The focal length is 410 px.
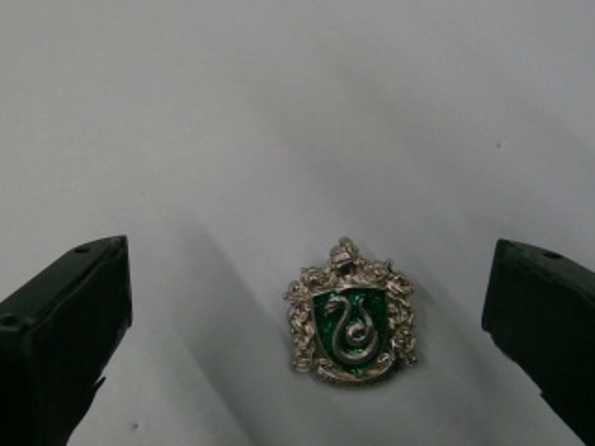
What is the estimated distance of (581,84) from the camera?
0.13m

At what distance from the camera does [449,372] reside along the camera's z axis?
0.11 m

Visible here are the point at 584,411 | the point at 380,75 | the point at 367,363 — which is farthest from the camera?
the point at 380,75

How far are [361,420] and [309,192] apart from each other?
0.07 meters

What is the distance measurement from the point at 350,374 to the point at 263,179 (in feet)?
0.21

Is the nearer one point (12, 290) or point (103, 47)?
point (12, 290)

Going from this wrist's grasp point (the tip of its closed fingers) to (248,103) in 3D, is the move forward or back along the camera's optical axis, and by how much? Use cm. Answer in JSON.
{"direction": "forward", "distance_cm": 2.4}

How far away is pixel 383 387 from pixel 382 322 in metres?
0.02

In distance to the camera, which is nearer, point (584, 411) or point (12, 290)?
point (584, 411)

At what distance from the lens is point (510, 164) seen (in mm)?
126

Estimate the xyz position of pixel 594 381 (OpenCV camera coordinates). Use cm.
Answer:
(4.5, 2.4, 6.5)

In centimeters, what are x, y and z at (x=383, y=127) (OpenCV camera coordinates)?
(2.7, -3.1, 13.2)

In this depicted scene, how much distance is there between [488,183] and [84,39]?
15.2 cm

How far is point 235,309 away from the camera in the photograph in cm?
11.7

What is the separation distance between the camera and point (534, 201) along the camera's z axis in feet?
0.40

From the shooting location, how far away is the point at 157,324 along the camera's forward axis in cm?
11.7

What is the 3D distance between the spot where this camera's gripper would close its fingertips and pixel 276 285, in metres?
0.01

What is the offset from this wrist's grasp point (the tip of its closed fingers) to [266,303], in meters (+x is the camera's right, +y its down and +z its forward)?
(-0.009, 0.017, 0.005)

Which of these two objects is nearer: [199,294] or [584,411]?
[584,411]

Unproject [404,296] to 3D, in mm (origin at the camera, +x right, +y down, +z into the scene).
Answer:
(30, 21, 116)

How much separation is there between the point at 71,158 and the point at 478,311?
137mm

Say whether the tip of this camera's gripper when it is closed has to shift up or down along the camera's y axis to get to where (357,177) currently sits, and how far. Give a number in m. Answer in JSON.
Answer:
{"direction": "up", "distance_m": 0.021}

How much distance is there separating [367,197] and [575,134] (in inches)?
2.58

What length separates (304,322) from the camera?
115 millimetres

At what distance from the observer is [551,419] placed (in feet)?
0.35

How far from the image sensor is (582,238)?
11.9cm

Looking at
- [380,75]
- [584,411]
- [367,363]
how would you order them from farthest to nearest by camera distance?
[380,75] > [367,363] > [584,411]
